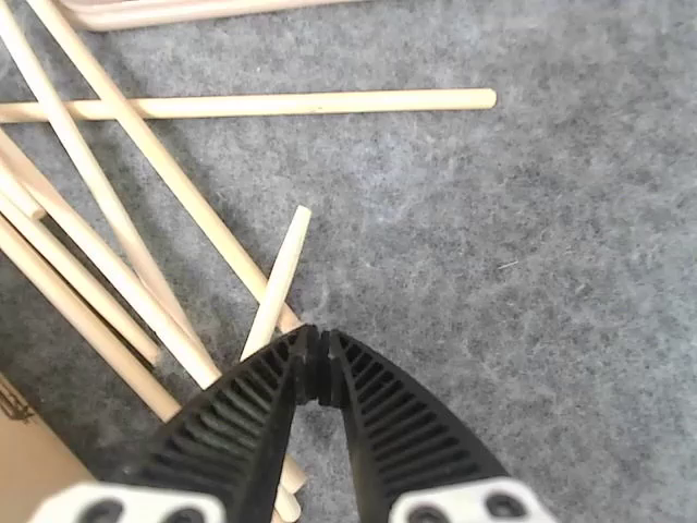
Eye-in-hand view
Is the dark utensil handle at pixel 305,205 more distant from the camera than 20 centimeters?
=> Not in this picture.
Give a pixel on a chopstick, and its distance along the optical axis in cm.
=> 277,278, 12.9 centimeters
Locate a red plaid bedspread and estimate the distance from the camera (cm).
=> Red plaid bedspread not visible.
